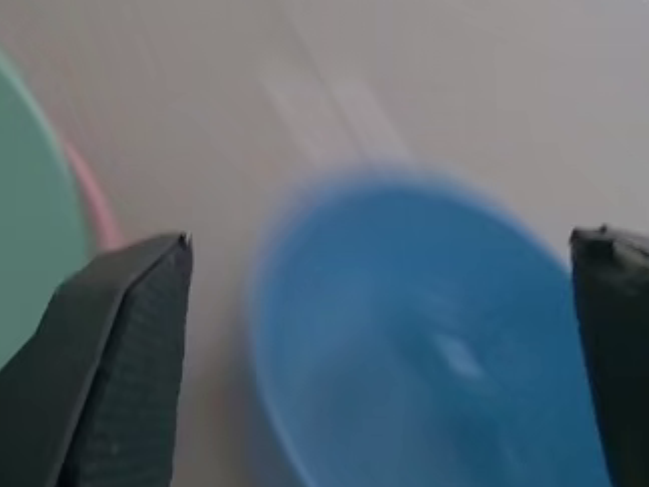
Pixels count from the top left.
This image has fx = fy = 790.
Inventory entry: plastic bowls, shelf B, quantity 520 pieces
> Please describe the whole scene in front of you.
I see a blue bowl on a pale, greyish surface, with the dark fingers of a gripper on either side. At the left edge there is part of a round green item with a pink edge showing beside it. The picture is quite blurry.
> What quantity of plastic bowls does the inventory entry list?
520 pieces
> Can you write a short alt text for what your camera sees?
A blurry close-up of round, colourful dishes on a pale surface, seen between two dark gripper fingers.
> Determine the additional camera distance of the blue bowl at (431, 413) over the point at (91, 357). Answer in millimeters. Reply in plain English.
The difference in camera distance, the blue bowl at (431, 413) minus the point at (91, 357), is 196 mm.
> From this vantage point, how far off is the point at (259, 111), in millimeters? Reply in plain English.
The distance between the lens and the point at (259, 111) is 335 mm.
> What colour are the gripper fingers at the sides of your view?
They are very dark, close to black.
